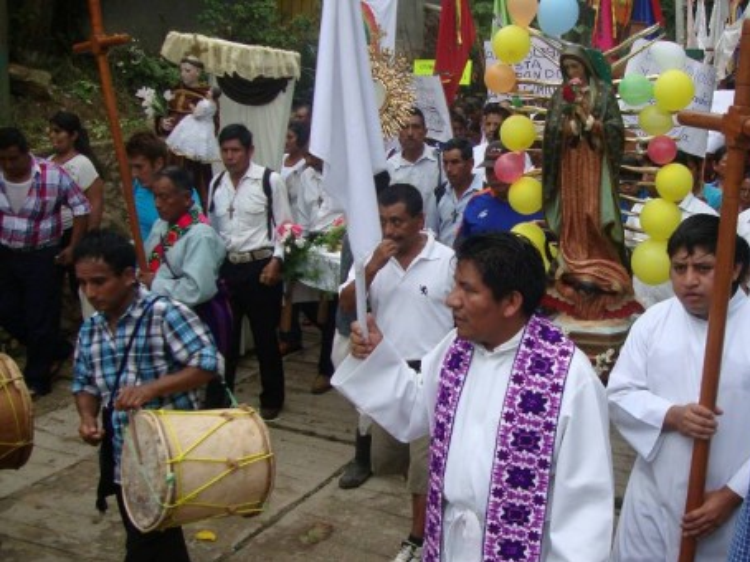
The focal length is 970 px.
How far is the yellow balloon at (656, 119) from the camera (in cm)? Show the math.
Opposite edges: (637, 120), (674, 120)
Actual span ≈ 22.1 cm
Span in pixels = 674 - 637 = 37 px
Distance from the camera = focal length × actual span / span in pixels = 970 × 22.1 / 37 = 579.4 cm
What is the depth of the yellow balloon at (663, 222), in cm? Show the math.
Opposite edges: (660, 198), (660, 241)
Actual span ≈ 25.8 cm
Span in pixels = 241 - 198 = 43 px
Distance from the camera = focal length × actual span / span in pixels = 970 × 25.8 / 43 = 582.0 cm
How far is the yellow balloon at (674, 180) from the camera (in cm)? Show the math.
Opposite edges: (675, 162), (675, 203)
Actual span ≈ 24.7 cm
Span in pixels = 203 - 162 = 41 px
Distance from the camera = focal length × actual span / span in pixels = 970 × 24.7 / 41 = 584.4 cm
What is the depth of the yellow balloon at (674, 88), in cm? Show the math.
Opposite edges: (674, 68), (674, 113)
Actual span ≈ 25.4 cm
Span in pixels = 113 - 68 = 45 px
Distance from the camera = focal length × actual span / span in pixels = 970 × 25.4 / 45 = 547.5 cm
